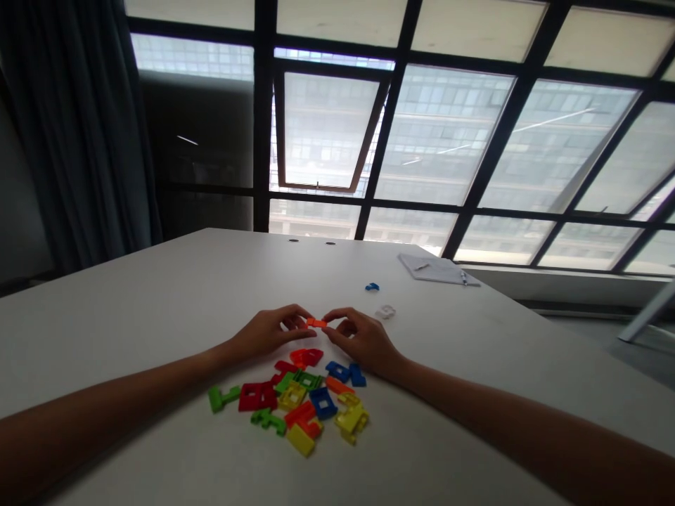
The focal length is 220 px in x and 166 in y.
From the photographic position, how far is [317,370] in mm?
321

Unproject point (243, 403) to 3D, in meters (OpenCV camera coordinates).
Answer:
(-0.115, 0.244, 0.257)

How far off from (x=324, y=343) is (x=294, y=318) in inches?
3.21

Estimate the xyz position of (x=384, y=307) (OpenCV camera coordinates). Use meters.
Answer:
(0.108, 0.170, 0.530)

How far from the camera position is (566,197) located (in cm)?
201.0

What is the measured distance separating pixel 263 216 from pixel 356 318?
151.0 cm

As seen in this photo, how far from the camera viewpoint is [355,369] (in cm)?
34.2

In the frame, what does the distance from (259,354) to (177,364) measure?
10.3 cm

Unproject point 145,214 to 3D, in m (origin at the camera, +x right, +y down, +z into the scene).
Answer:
(-1.419, -0.380, 1.484)

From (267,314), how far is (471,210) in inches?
74.10

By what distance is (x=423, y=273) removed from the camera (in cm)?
81.6

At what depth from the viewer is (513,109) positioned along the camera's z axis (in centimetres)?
154.2

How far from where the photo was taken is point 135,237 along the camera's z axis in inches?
57.86

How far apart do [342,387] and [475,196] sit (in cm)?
194.8

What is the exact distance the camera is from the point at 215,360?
284 millimetres

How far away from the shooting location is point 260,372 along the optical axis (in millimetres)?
300

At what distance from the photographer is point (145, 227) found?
1.520 meters
